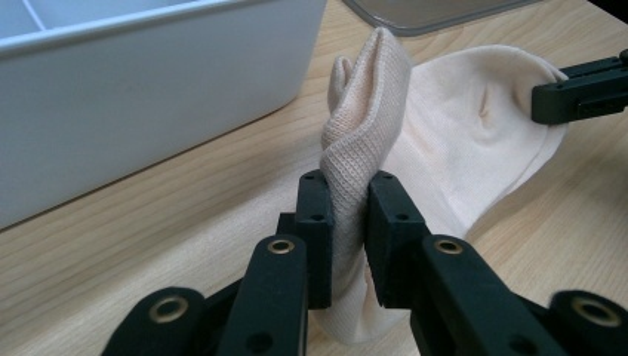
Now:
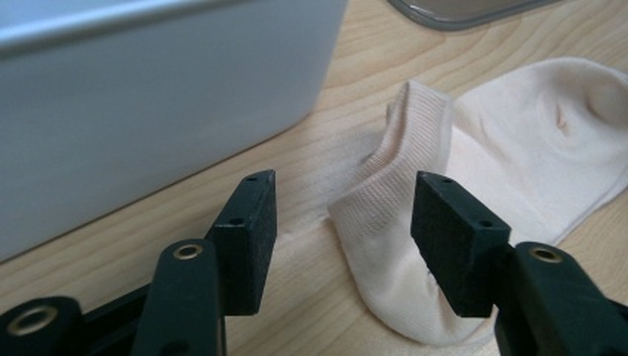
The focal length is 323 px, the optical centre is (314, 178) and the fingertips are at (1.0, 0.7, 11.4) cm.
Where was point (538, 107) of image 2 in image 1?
[465, 95]
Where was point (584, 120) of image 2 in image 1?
[505, 110]
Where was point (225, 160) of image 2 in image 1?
[233, 131]
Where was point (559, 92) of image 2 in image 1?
[487, 80]
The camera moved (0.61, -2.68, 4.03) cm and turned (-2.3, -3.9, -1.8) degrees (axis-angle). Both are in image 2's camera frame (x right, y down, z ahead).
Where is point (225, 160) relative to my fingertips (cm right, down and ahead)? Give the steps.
Match in image 1: (233, 131)
Lens distortion: small
Corrected for the turn = (233, 131) rotated by (2.3, 3.9, 1.8) degrees = (257, 116)
Parallax in y = 116 - 160 = -44 px
Pixels from centre = 116 - 178 = -62 px
Depth = (focal length × move down - pixels from centre × move ahead) / parallax = (323 × (-2.68) - (-62) × 4.03) / (-44) = (-865.64 - (-249.86)) / (-44) = -615.78 / (-44) = 14.0 cm
Right of the camera = (x - centre x) × depth / focal length = (225 - 314) × 14.0 / 323 = -3.9 cm
Down from the camera = (y - centre y) × depth / focal length = (160 - 178) × 14.0 / 323 = -0.8 cm
From the fingertips = (right, down, depth) - fingertips = (-3.9, -0.8, 14.0) - (1.0, 0.7, 11.4) = (-4.9, -1.5, 2.6) cm
Between the fingers? no
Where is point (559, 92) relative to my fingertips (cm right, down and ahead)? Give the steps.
Match in image 1: (487, 80)
Lens distortion: small
Corrected for the turn = (487, 80) rotated by (2.3, 3.9, 1.8) degrees = (522, 67)
Parallax in x = 522 - 559 = -37 px
Pixels from centre = 522 - 314 = 208 px
Depth = (focal length × move right - pixels from centre × move ahead) / parallax = (323 × 0.61 - 208 × 4.03) / (-37) = (197.03 - 838.24) / (-37) = -641.21 / (-37) = 17.3 cm
Right of the camera ≈ 13.3 cm
Down from the camera ≈ -4.6 cm
From the fingertips = (right, down, depth) - fingertips = (13.3, -4.6, 17.3) - (1.0, 0.7, 11.4) = (12.3, -5.3, 5.9) cm
Between the fingers? no
